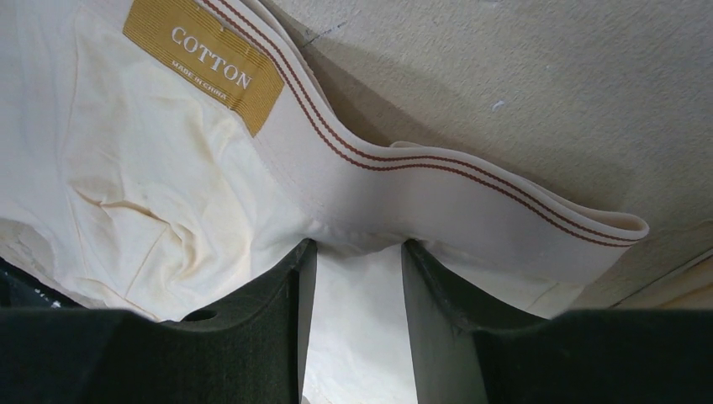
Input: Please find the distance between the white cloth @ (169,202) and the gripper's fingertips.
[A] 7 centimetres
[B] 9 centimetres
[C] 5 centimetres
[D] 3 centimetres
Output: B
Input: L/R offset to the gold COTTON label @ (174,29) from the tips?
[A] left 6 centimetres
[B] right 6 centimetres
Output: A
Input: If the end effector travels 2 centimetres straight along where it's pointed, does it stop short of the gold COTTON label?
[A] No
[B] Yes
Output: B
